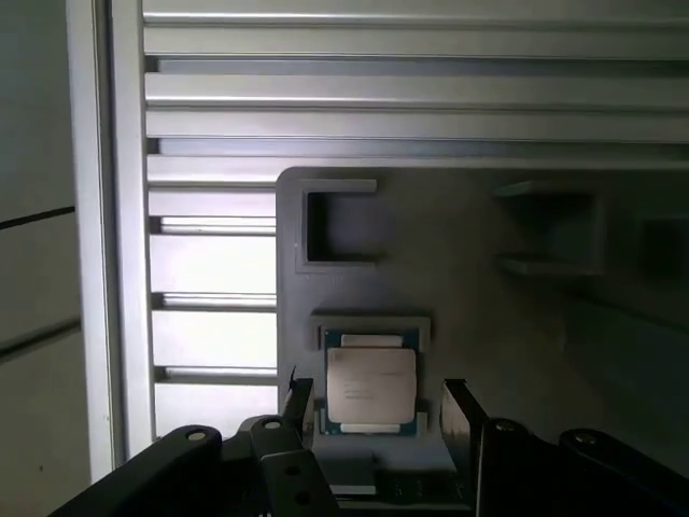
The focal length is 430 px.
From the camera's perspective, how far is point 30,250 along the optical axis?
103.7 cm

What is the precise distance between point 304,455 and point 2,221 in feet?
4.09

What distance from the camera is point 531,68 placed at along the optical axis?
20.7 cm

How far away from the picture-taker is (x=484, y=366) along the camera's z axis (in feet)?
0.71

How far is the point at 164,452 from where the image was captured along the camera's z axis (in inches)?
3.58

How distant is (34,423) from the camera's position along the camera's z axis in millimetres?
1093

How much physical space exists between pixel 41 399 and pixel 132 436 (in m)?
1.11

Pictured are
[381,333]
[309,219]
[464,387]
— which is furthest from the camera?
[381,333]

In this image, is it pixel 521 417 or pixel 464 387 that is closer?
pixel 464 387

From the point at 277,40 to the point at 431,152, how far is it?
0.307 feet

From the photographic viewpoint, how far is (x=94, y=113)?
0.692 feet

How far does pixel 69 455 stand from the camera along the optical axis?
110.5 centimetres

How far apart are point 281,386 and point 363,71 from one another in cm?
16.3

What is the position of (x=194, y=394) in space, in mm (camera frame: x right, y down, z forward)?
(-81, 70, 227)

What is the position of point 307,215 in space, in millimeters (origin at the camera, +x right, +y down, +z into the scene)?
(-16, -20, 175)

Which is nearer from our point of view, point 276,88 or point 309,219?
point 309,219

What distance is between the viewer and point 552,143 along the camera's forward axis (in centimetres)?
21.0

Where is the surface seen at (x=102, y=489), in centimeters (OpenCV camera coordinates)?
(-4.5, 4.2, 7.8)

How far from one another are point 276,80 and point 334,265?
10.2 centimetres

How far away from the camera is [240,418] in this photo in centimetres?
22.7

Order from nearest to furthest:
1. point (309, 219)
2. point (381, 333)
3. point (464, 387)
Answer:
point (464, 387)
point (309, 219)
point (381, 333)

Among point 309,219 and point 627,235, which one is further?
point 627,235

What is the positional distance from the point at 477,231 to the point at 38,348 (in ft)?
1.59
